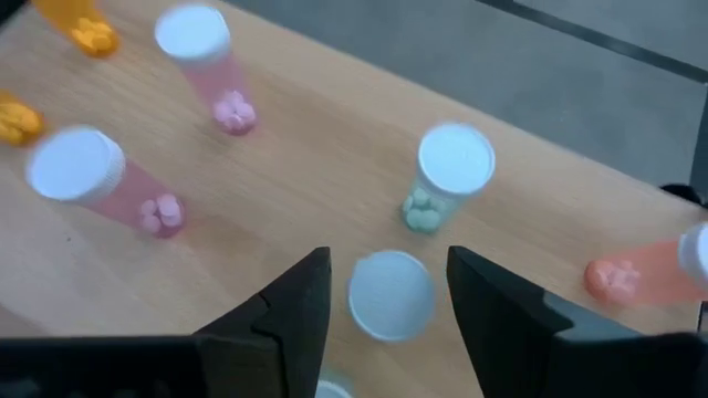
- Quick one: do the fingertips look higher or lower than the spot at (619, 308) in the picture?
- higher
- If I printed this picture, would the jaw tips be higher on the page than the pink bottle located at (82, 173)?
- no
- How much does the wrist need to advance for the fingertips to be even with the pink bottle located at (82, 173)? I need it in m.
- 0.015 m
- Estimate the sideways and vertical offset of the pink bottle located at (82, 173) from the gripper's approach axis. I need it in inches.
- left by 4.0 in and up by 0.9 in
